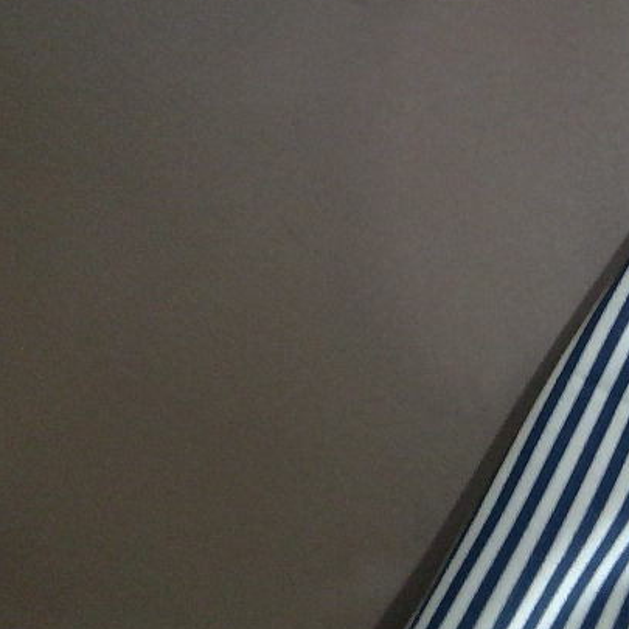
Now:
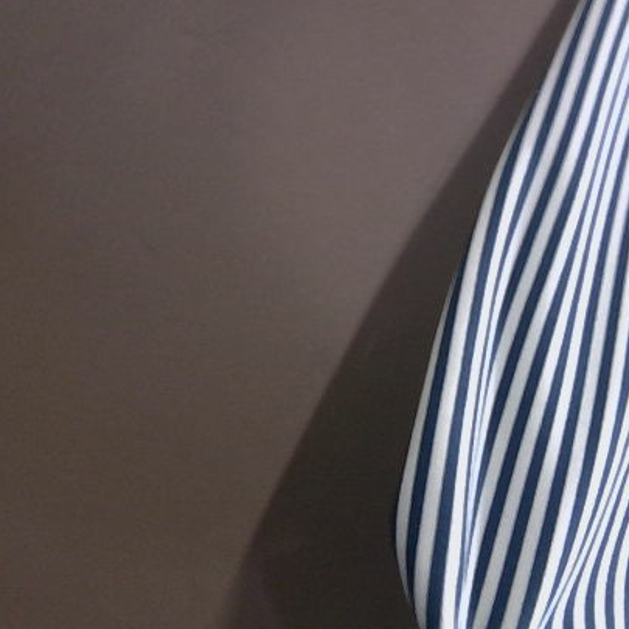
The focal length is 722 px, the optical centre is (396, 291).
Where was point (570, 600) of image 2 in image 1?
out of view
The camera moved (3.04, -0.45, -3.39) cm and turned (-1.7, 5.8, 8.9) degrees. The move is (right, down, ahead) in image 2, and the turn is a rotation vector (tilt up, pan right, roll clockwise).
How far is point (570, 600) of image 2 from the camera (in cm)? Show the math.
Match in image 1: out of view, so can't triangulate
Estimated depth: about 20.4 cm
